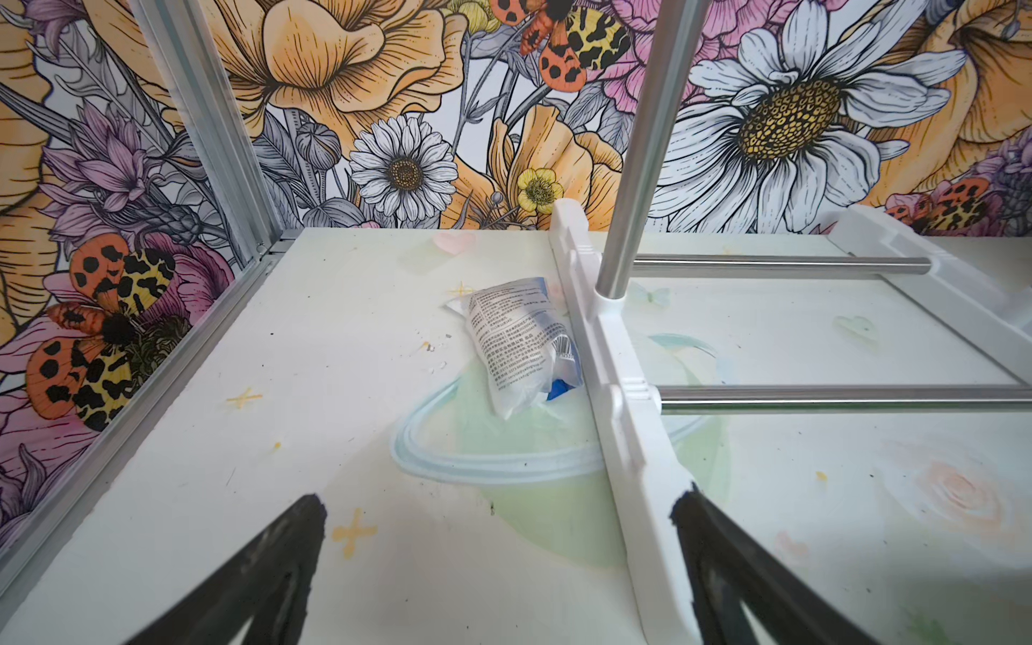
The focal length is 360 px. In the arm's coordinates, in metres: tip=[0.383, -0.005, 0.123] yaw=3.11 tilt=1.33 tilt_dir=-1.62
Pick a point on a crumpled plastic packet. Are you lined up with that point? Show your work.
Crumpled plastic packet: at (520, 340)
Going straight down, the gripper lands at: (495, 630)
Gap right in the image ~ 0.016 m
Gap up in the image ~ 0.157 m
Image right, in the arm's axes = (cos(yaw), sin(yaw)) = (cos(3.11), sin(3.11)) = (-1.000, 0.032)
Image up, in the arm's axes = (-sin(yaw), cos(yaw)) = (-0.032, -1.000)
Move = gap right * image right + gap up * image up = 0.016 * (-1.000, 0.032) + 0.157 * (-0.032, -1.000) = (-0.021, -0.156) m
Target = tip + move = (0.383, -0.005) + (-0.021, -0.156) = (0.362, -0.161) m
Length of the move = sqrt((-0.021)**2 + (-0.156)**2) = 0.157 m
Lined up (within 0.02 m)? 0.157 >= 0.02, so no
